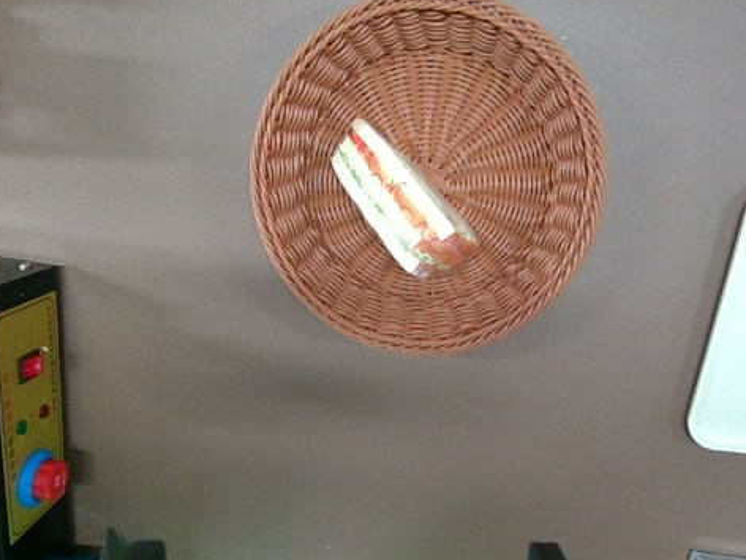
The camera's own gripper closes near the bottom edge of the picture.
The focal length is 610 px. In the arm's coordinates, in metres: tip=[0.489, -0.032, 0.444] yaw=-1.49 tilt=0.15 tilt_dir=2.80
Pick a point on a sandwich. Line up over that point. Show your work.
Sandwich: pixel (402, 200)
Where the gripper would land: (411, 271)
Gap right in the picture ≈ -0.003 m
Gap up in the picture ≈ 0.070 m
Picture right, in the arm's axes = (cos(yaw), sin(yaw)) = (cos(-1.49), sin(-1.49)) = (0.081, -0.997)
Picture up, in the arm's axes = (-sin(yaw), cos(yaw)) = (0.997, 0.081)
Move = gap right * picture right + gap up * picture up = -0.003 * (0.081, -0.997) + 0.070 * (0.997, 0.081) = (0.070, 0.009) m
Target = tip + move = (0.489, -0.032) + (0.070, 0.009) = (0.559, -0.023) m
Distance to move = sqrt(0.070^2 + 0.009^2) = 0.071 m
Lined up before the move (within 0.02 m)? 0.071 >= 0.02, so no
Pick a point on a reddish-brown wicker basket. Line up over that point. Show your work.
Reddish-brown wicker basket: pixel (299, 269)
Where the gripper would land: (411, 271)
Gap right in the picture ≈ -0.099 m
Gap up in the picture ≈ 0.007 m
Picture right, in the arm's axes = (cos(yaw), sin(yaw)) = (cos(-1.49), sin(-1.49)) = (0.081, -0.997)
Picture up, in the arm's axes = (-sin(yaw), cos(yaw)) = (0.997, 0.081)
Move = gap right * picture right + gap up * picture up = -0.099 * (0.081, -0.997) + 0.007 * (0.997, 0.081) = (-0.001, 0.099) m
Target = tip + move = (0.489, -0.032) + (-0.001, 0.099) = (0.488, 0.067) m
Distance to move = sqrt((-0.001)^2 + 0.099^2) = 0.099 m
Lined up before the move (within 0.02 m)? 0.099 >= 0.02, so no
